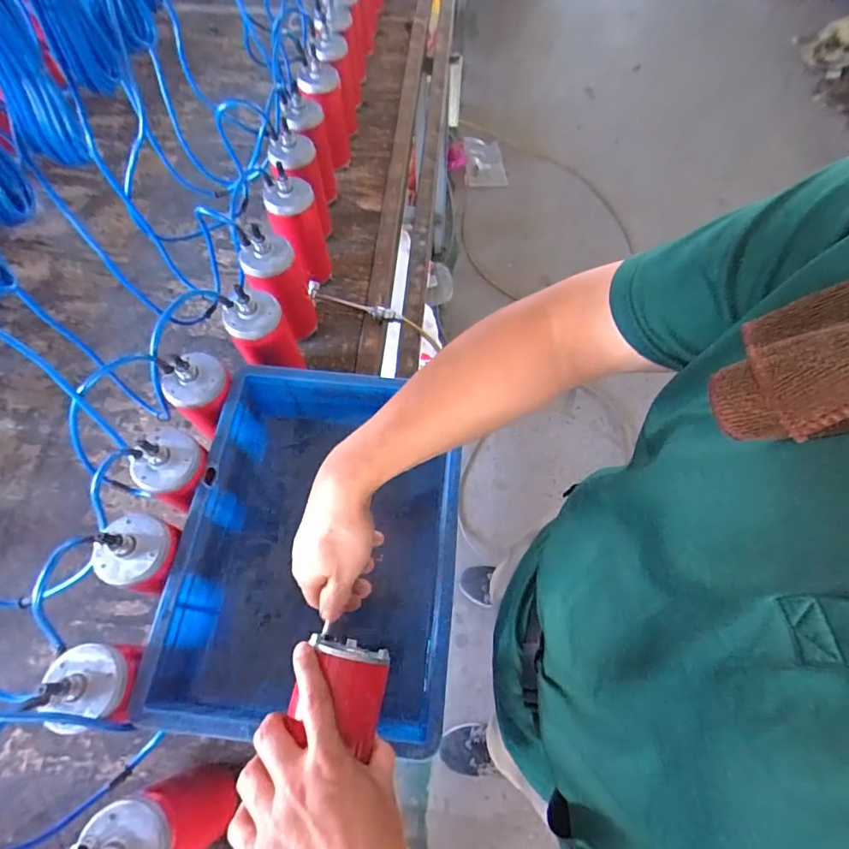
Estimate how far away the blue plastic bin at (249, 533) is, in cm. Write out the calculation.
Edge pixels: (249, 366), (249, 741)
True size ~ 46.0 cm
Size in the image = 741 - 366 = 375 px
Focal length ~ 480 px
Depth = focal length * true size / size in the image = 480 * 46.0 / 375 = 58.9 cm
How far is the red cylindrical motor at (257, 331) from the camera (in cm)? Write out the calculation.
Edge pixels: (237, 284), (278, 366)
True size ~ 13.1 cm
Size in the image = sqrt((278 - 237)**2 + (366 - 284)**2) = 92 px
Depth = focal length * true size / size in the image = 480 * 13.1 / 92 = 68.3 cm
